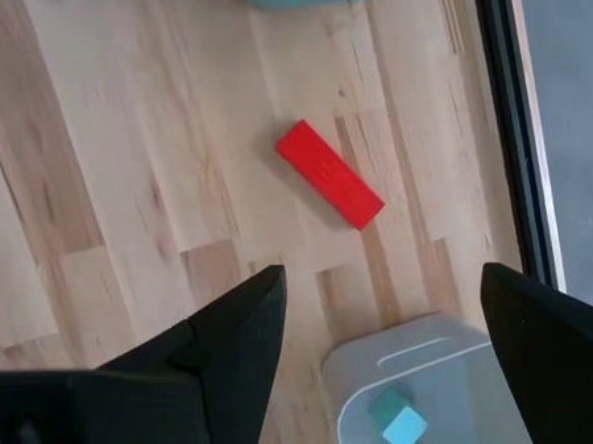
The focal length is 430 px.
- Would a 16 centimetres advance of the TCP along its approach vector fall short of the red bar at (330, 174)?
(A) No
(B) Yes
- (B) Yes
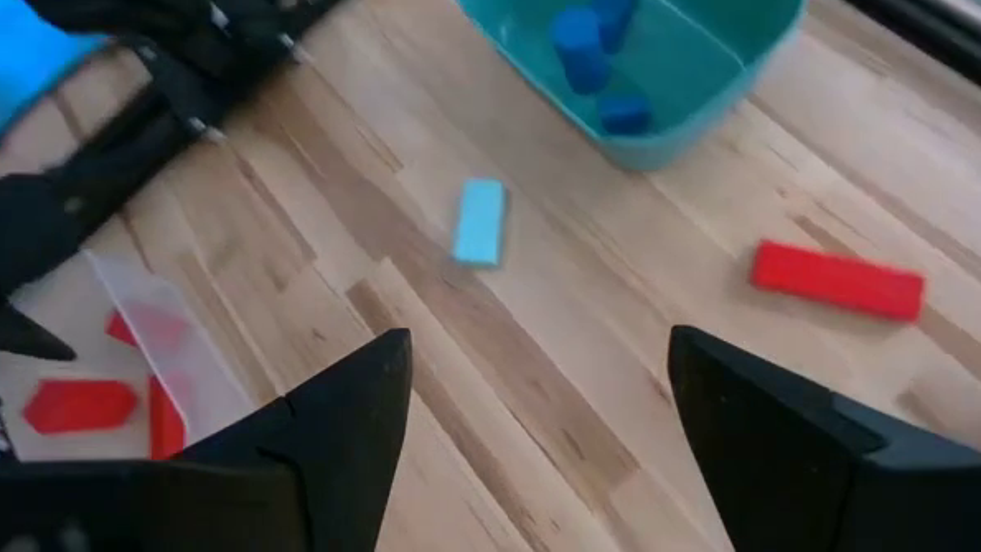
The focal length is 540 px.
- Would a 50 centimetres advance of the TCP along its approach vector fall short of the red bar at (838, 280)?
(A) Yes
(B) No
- (B) No
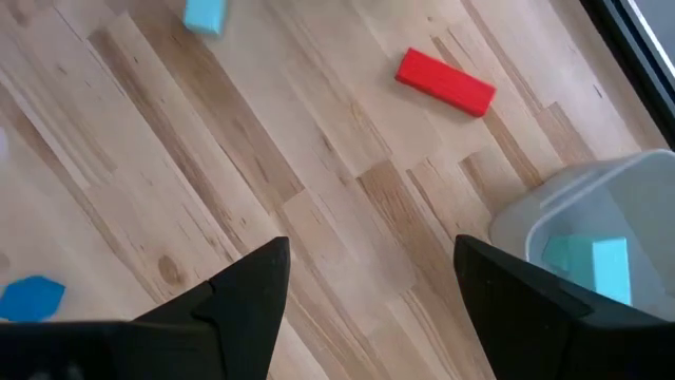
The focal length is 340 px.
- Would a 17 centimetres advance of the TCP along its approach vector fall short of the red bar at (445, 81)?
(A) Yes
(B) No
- (A) Yes
